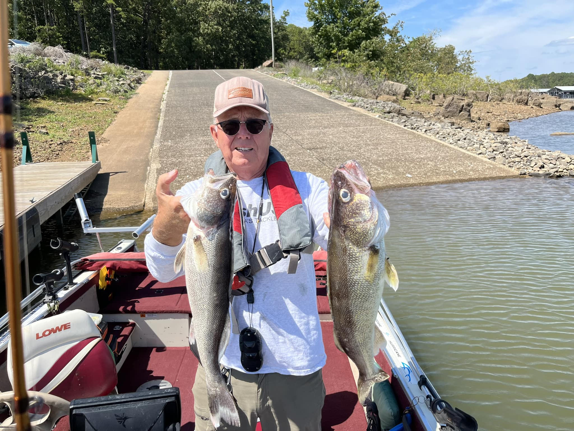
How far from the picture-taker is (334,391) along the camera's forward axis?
4.33 metres

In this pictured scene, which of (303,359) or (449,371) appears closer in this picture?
(303,359)

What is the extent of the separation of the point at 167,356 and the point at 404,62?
42.1 meters

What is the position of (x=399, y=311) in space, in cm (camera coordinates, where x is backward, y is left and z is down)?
(-675, -188, 160)

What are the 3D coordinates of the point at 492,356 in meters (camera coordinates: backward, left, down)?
(-5.70, -2.89, 1.99)

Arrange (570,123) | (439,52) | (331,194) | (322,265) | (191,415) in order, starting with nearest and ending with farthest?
(331,194) → (191,415) → (322,265) → (570,123) → (439,52)

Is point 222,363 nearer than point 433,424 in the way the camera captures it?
Yes

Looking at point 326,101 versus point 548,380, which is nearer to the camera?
point 548,380

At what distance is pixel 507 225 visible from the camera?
998 cm

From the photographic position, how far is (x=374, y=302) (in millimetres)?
2172

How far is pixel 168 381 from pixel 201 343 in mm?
2629

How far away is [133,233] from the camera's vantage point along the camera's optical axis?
3.80 metres

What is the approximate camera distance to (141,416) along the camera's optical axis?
7.49 ft

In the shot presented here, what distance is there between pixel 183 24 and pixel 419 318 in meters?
59.8

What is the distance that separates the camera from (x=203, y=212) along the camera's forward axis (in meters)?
1.98

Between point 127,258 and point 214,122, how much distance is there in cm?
337

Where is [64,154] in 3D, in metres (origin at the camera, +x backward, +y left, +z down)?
(-15.20, 8.36, -2.28)

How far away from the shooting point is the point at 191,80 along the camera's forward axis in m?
32.7

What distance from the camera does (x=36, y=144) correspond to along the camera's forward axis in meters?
15.6

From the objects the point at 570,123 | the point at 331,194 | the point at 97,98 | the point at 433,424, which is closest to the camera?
the point at 331,194

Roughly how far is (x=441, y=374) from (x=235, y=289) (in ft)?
14.2

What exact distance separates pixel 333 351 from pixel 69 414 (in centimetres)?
327

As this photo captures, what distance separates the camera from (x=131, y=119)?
66.8ft
